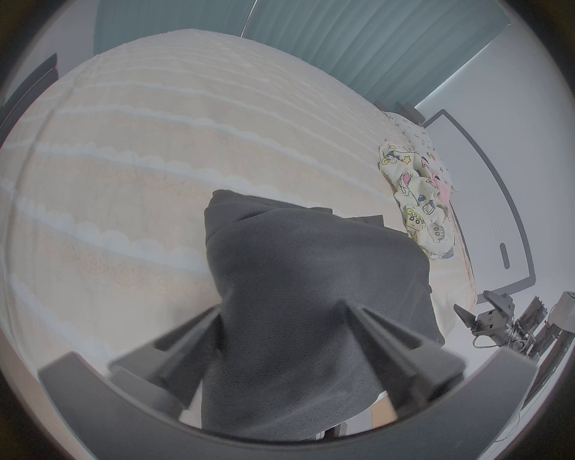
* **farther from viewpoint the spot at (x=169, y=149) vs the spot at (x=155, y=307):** The spot at (x=169, y=149).
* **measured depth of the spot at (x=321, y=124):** 26.8 centimeters.
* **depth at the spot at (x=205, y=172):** 12.7 centimeters.
